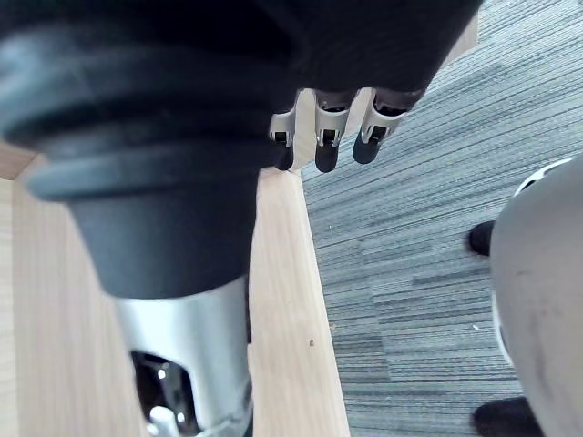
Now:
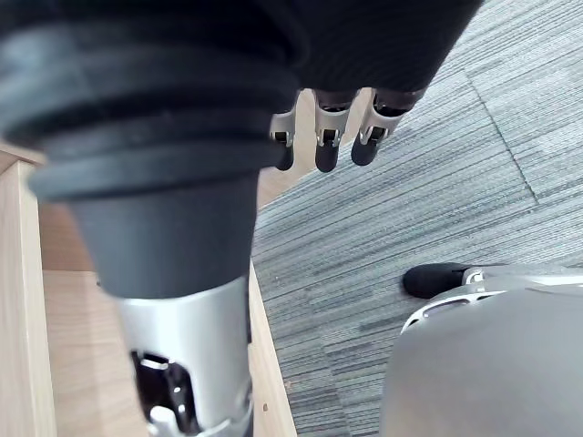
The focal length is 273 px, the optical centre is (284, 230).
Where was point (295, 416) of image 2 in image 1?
[338, 356]
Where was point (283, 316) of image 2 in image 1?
[334, 264]
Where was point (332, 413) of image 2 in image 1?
[375, 358]
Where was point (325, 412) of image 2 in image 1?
[368, 357]
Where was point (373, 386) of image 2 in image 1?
[420, 338]
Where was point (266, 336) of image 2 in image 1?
[316, 280]
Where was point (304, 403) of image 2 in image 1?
[348, 346]
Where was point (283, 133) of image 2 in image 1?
on the gripper
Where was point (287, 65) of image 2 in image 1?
on the gripper
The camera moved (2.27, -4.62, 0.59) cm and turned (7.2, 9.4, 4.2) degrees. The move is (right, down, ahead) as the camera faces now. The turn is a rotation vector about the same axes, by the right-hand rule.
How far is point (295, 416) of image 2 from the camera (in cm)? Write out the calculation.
In image 1: (338, 356)
Lens distortion: small
Without the rotation = (338, 356) rotated by (-7.2, -9.4, -4.2) degrees = (305, 394)
Disparity in y = 394 − 416 = -22 px
Pixels from centre = 394 − 230 = 164 px
Depth = (focal length × move down − pixels from centre × move ahead) ÷ disparity = (273 × (-4.62) − 164 × 0.59) ÷ (-22) = (-1261.26 − 96.76) ÷ (-22) = -1358.02 ÷ (-22) = 61.7 cm
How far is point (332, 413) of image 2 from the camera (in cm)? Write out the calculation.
In image 1: (375, 358)
Lens distortion: small
Without the rotation = (375, 358) rotated by (-7.2, -9.4, -4.2) degrees = (342, 390)
Disparity in y = 390 − 413 = -23 px
Pixels from centre = 390 − 230 = 160 px
Depth = (focal length × move down − pixels from centre × move ahead) ÷ disparity = (273 × (-4.62) − 160 × 0.59) ÷ (-23) = (-1261.26 − 94.4) ÷ (-23) = -1355.66 ÷ (-23) = 58.9 cm
